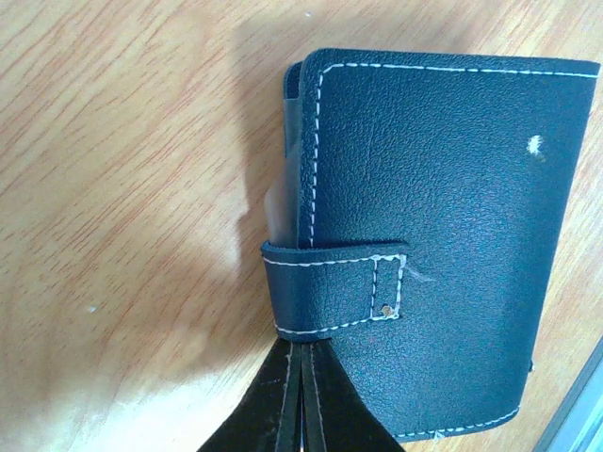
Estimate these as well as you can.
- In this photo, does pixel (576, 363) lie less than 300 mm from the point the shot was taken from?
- Yes
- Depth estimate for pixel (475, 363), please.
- Looks like 103 mm.
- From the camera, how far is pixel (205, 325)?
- About 91 mm from the camera.
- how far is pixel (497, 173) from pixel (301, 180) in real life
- My estimate is 49 mm.
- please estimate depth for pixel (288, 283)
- Roughly 86 mm from the viewpoint.
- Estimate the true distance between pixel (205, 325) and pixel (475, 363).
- About 75 mm, straight-line.
